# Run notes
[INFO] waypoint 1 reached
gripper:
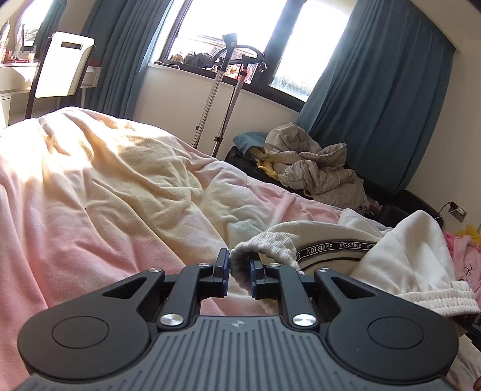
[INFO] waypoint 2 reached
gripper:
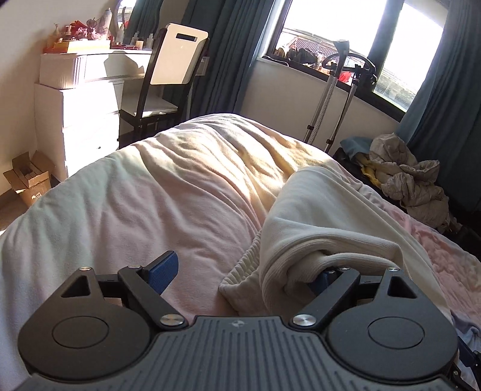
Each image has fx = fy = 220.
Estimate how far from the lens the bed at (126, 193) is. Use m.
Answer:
0.242 m.
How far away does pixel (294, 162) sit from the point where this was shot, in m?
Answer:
0.431 m.
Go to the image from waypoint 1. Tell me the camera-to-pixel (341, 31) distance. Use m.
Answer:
1.272 m.
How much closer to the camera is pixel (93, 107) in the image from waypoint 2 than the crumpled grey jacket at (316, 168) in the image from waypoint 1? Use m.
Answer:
0.337 m.
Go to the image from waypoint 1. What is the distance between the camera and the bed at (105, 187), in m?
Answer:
0.241 m.
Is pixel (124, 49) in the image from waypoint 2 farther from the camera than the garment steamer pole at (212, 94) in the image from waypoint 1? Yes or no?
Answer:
No.
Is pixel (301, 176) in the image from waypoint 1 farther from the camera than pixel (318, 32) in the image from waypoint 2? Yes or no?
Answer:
No.
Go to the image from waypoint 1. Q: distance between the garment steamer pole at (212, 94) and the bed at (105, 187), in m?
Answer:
1.035 m.
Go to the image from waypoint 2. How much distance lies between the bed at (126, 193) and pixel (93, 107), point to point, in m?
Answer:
0.818 m.
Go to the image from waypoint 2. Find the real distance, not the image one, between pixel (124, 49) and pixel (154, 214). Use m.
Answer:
0.957 m.
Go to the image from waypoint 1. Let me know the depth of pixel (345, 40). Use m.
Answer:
1.159 m.
